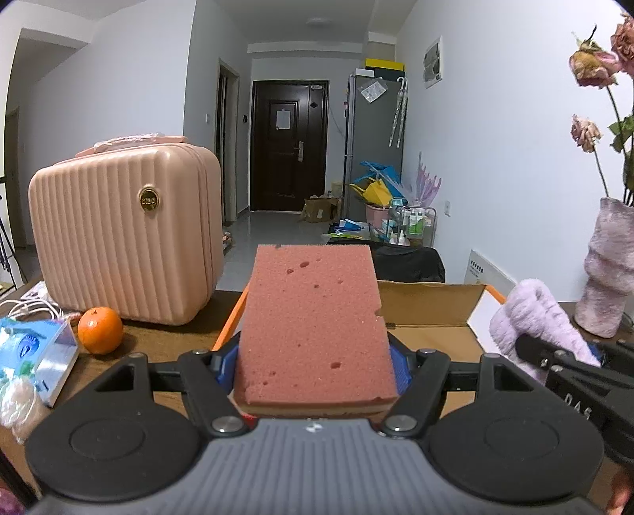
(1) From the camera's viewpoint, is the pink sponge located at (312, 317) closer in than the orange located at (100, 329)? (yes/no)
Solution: Yes.
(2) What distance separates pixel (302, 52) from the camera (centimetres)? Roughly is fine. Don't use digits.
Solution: Three hundred fifty-eight centimetres.
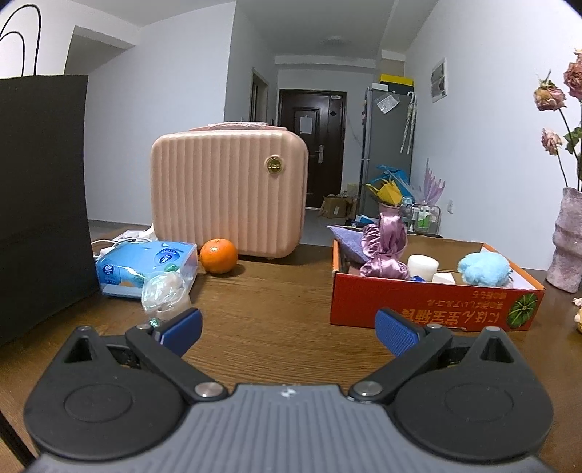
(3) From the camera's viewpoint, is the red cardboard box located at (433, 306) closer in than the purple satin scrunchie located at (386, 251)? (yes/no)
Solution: Yes.
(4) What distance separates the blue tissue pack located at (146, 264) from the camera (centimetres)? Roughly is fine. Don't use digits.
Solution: Thirty-four centimetres.
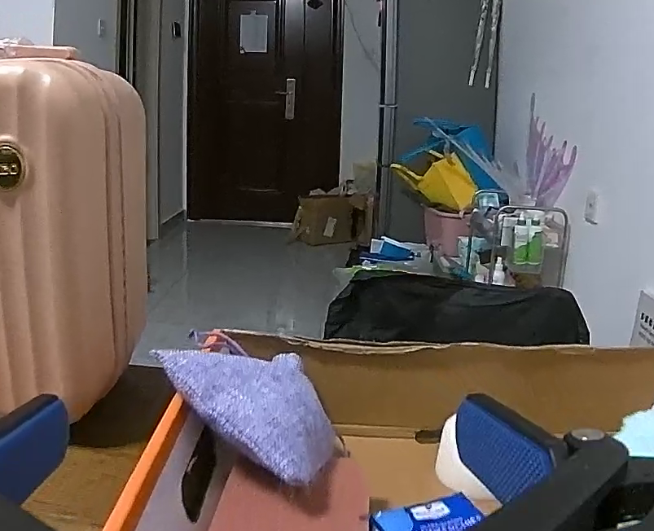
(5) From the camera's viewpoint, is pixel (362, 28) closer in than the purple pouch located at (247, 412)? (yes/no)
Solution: No.
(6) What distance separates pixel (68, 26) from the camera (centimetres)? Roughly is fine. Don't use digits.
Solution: Two hundred forty-two centimetres.
